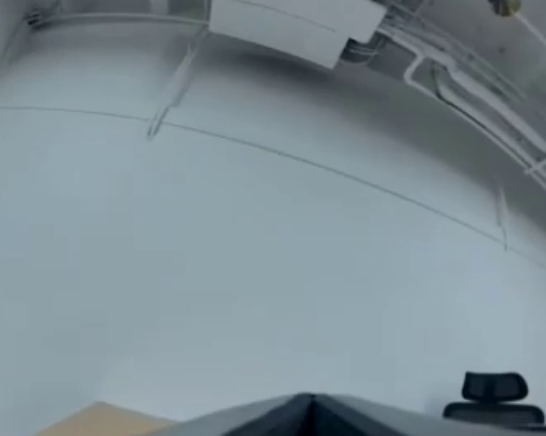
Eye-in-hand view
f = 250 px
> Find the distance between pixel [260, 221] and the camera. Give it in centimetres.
Roughly 114.2 centimetres
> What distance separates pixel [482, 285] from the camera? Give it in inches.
Roughly 49.2 inches
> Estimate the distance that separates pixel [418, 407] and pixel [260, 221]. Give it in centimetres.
Roughly 121.6 centimetres
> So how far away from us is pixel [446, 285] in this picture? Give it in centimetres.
Roughly 119.0 centimetres
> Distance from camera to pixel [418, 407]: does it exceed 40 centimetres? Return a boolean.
True
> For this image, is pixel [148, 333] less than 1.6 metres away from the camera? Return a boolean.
True
